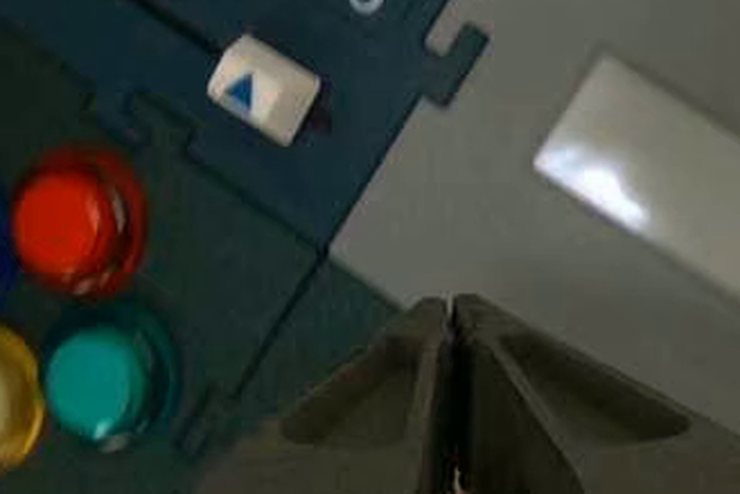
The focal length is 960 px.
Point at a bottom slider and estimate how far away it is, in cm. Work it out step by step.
Position in the image: (262, 89)
Edges: (220, 62), (307, 114)
Span in the image = sqrt((307 - 220)^2 + (114 - 62)^2) = 101 px
Actual span ≈ 1.9 cm
Depth = focal length * actual span / span in the image = 960 * 1.9 / 101 = 18.1 cm
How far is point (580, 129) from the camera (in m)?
0.179
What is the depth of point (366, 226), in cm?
18.9
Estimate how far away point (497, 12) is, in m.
0.182
